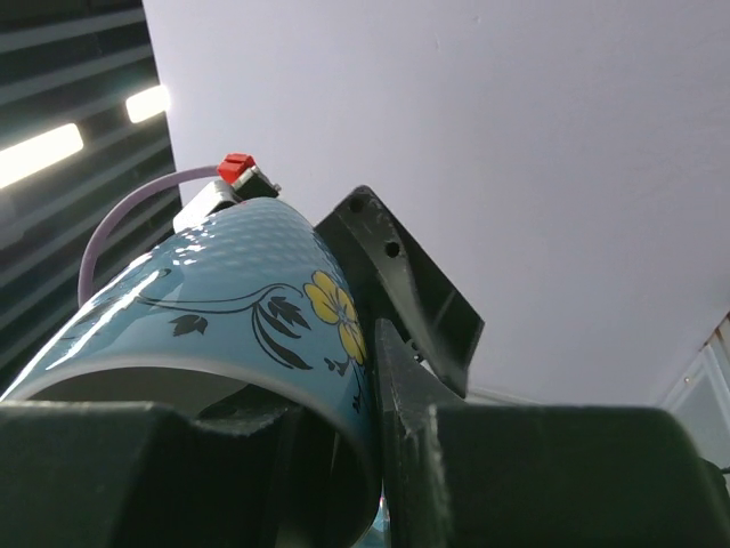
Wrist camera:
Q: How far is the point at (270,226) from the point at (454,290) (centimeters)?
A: 14.1 cm
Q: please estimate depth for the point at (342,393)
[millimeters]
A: 91 mm
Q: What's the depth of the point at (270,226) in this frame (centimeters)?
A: 12.2 cm
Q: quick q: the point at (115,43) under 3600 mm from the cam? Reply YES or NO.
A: YES
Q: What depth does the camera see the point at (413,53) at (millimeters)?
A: 532 mm
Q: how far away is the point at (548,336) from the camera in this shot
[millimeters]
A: 720 mm
